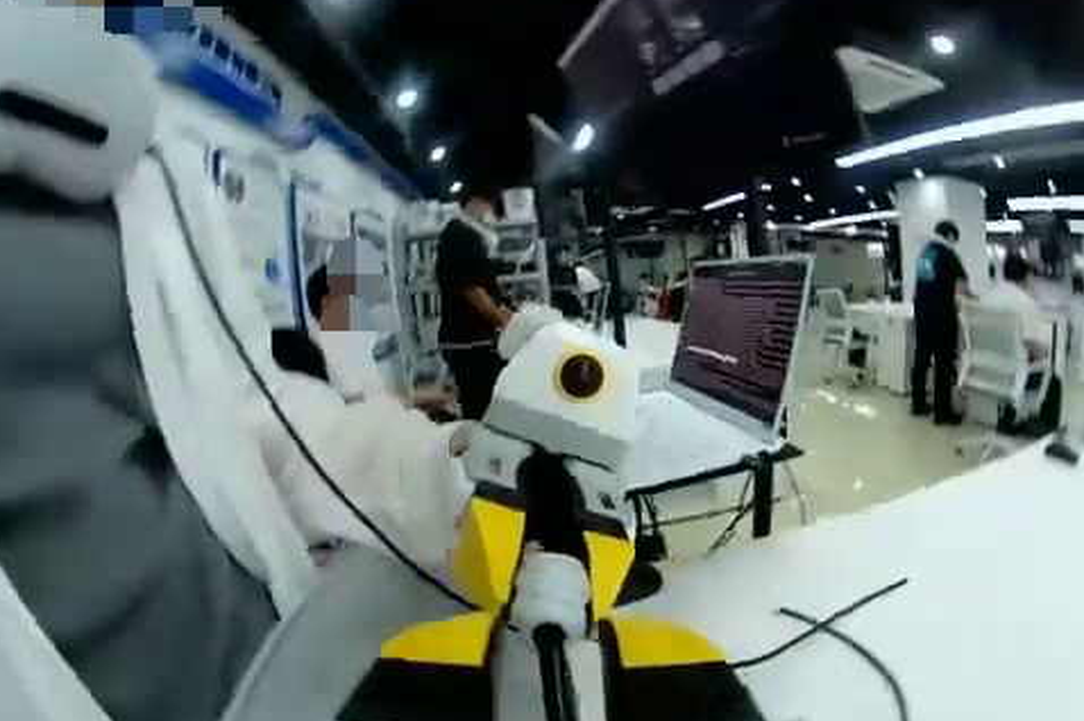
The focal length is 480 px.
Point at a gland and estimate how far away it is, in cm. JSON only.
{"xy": [547, 588], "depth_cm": 12.6}
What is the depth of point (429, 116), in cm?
349.8
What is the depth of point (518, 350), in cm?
25.2
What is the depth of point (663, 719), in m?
0.065
